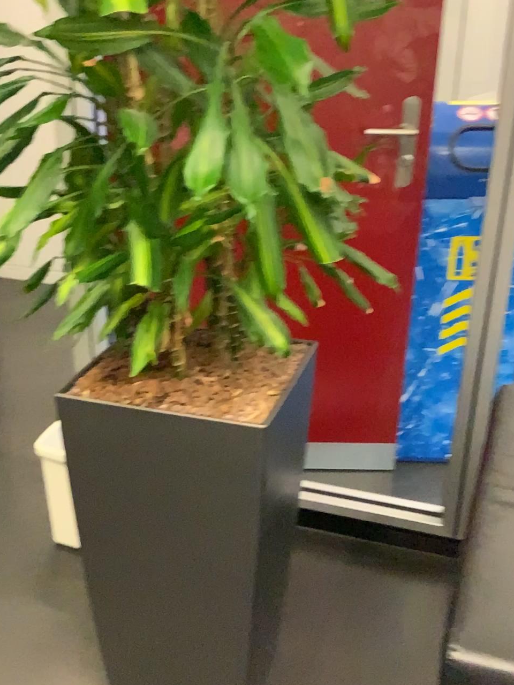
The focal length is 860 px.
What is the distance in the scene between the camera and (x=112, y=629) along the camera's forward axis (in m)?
1.71

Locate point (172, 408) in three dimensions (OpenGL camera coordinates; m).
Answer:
(-0.14, -0.11, -1.46)

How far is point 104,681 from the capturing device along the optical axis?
1.82 m

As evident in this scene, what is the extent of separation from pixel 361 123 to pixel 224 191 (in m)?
1.14

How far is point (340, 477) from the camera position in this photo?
2668 millimetres

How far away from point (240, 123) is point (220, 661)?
104cm

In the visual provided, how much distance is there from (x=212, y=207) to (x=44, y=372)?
2.11 meters

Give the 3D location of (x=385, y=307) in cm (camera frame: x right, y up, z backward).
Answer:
(37, 10, -251)

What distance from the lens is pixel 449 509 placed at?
7.74 feet

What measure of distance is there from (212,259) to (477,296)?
74 cm

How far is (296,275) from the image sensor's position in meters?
1.70

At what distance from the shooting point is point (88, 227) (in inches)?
55.1

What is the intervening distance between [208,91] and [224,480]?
2.08ft

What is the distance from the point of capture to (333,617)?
207 centimetres

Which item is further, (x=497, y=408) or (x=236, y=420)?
(x=497, y=408)

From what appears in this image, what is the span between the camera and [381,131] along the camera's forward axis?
1.76 meters

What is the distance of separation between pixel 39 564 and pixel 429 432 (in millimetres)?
1265

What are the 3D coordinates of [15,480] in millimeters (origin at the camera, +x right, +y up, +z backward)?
(-744, -427, -2595)

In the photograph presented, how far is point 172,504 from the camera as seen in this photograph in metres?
1.52
